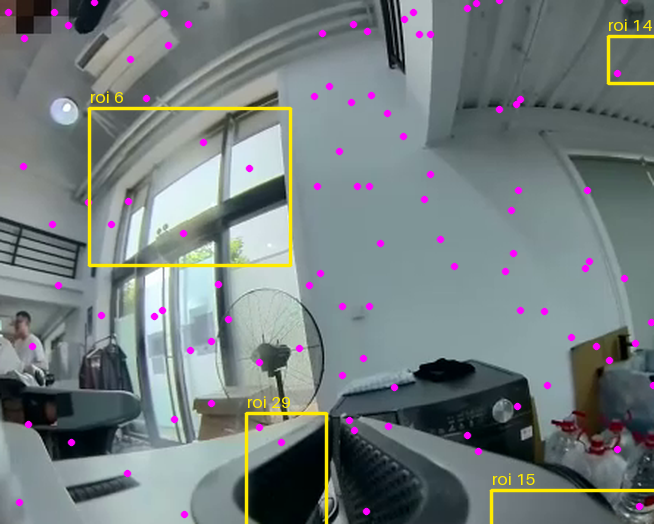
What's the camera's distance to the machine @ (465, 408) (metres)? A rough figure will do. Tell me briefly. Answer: Around 0.42 meters.
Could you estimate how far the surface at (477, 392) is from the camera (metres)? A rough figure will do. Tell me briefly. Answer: Around 0.43 meters.
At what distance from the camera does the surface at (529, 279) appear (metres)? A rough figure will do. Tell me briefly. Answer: 1.09 meters or so.
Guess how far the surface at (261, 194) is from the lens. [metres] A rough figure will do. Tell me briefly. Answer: Roughly 2.20 meters from the viewpoint.
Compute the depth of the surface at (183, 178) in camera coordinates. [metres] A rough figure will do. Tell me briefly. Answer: Close to 2.91 meters.
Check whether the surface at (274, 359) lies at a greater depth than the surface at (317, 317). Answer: no
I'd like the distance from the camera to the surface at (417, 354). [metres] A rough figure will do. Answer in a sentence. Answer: The depth is 1.16 meters.
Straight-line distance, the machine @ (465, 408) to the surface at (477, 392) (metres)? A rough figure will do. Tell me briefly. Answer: Just about 0.05 meters.
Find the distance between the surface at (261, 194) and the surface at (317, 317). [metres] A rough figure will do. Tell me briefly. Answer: About 1.43 meters.
